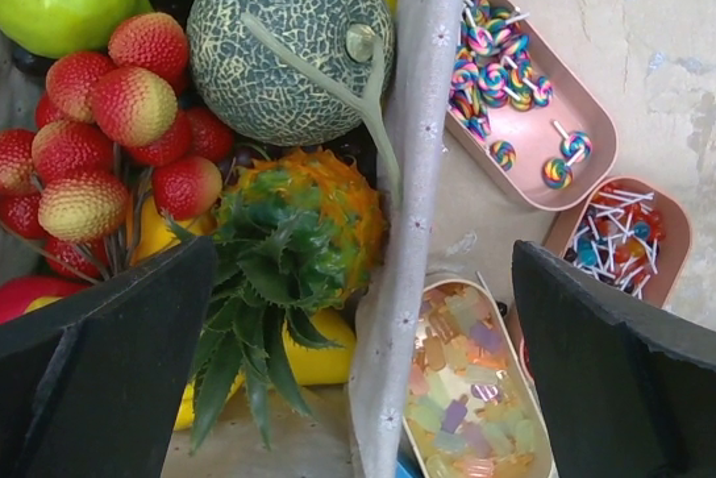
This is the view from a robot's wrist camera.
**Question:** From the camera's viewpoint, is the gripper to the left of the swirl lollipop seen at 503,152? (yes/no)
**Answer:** Yes

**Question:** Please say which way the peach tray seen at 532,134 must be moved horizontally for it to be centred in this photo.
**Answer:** left

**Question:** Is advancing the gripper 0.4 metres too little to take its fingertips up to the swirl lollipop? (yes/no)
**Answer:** No

